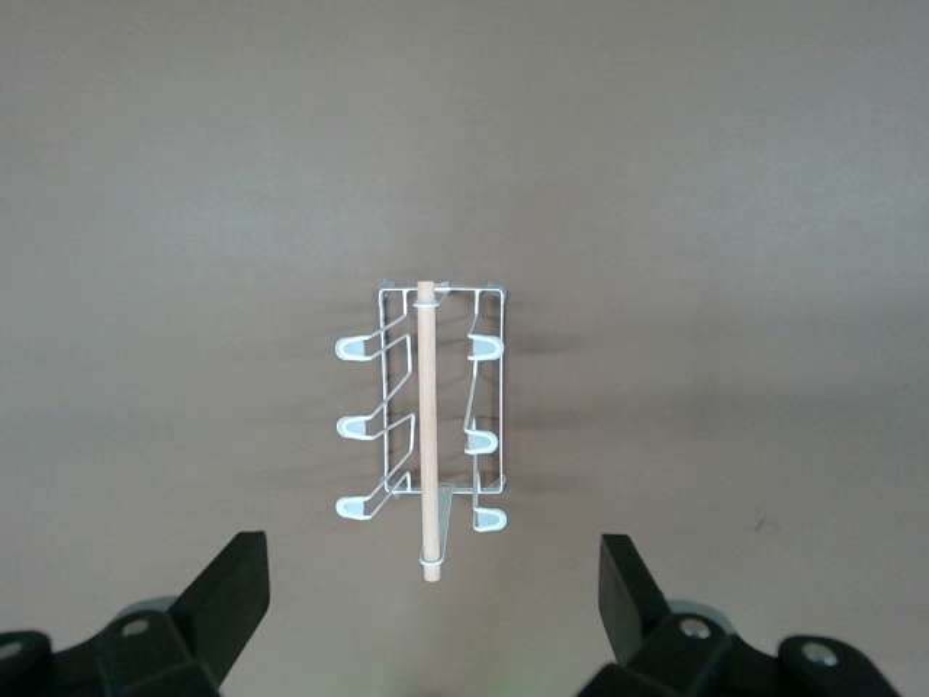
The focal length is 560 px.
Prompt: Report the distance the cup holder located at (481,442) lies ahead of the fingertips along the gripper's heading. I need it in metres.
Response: 0.301 metres from the fingertips.

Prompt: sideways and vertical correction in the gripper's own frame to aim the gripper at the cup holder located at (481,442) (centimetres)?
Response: Go 2.0 centimetres right and 3.7 centimetres down.

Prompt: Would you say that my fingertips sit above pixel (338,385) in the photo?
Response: No.

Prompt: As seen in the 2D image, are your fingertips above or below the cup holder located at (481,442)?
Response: The fingertips appear below the cup holder located at (481,442) in the 2D image.

